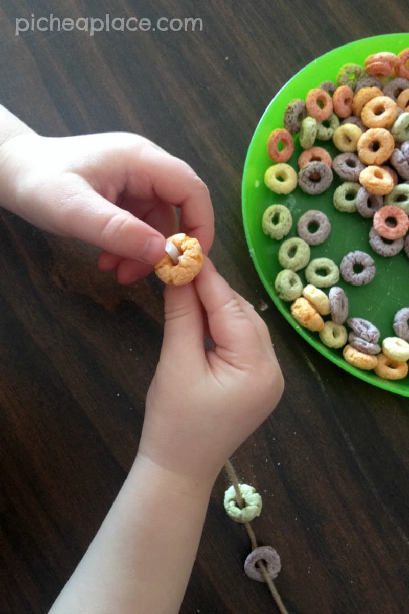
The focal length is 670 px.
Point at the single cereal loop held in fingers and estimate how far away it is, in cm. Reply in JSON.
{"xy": [183, 263], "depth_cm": 20.9}
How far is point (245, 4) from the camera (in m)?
0.311
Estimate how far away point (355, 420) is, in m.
0.273
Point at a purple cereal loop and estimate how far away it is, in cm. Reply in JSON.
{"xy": [265, 558], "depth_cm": 25.0}
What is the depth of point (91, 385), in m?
0.262
